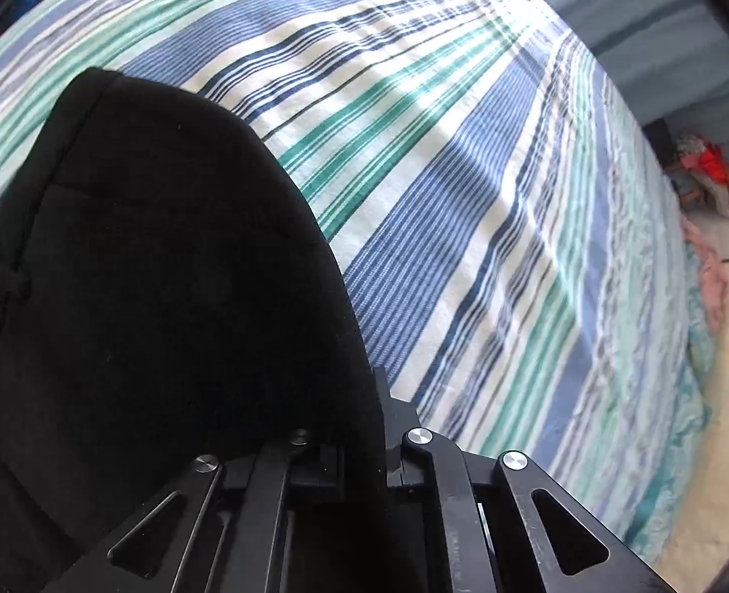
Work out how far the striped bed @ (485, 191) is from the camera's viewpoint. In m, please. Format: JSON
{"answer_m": 0.196}
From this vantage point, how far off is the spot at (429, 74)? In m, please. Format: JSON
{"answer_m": 0.196}
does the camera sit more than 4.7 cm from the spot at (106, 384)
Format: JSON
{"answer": true}
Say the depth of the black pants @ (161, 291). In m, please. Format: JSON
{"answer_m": 0.111}
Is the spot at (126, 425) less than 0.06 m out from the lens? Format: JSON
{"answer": false}
